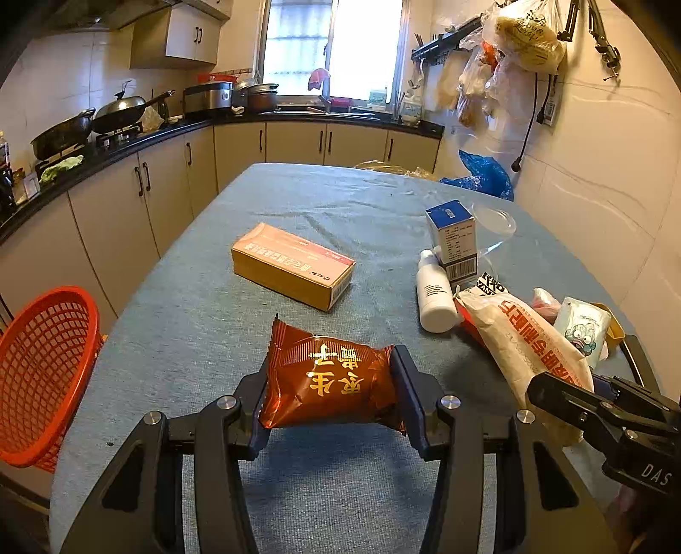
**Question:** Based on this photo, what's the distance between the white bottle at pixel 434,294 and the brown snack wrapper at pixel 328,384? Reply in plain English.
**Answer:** A string stretched from the white bottle at pixel 434,294 to the brown snack wrapper at pixel 328,384 would measure 132 mm.

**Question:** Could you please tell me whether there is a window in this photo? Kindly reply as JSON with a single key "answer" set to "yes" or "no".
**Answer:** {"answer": "yes"}

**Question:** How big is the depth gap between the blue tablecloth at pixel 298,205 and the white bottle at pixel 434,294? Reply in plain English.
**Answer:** The blue tablecloth at pixel 298,205 is more remote from the camera than the white bottle at pixel 434,294 by 165 mm.

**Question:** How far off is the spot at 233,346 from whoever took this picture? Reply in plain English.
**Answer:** In camera coordinates, the spot at 233,346 has a depth of 164 mm.

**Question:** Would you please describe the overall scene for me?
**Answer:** This is a kitchen seen from behind a black gripper, which is holding a shiny reddish-brown packet over a table with a blue-grey cover. On the table are a carton, a white bottle, a small box and some other packages. Pale cabinets with a dark countertop, pots and pans, and a bright window fill the background.

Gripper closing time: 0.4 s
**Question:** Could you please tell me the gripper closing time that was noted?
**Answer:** The noted gripper closing time is 0.4 s.

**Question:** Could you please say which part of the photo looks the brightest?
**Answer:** The window at the back looks the brightest, with daylight coming through it.

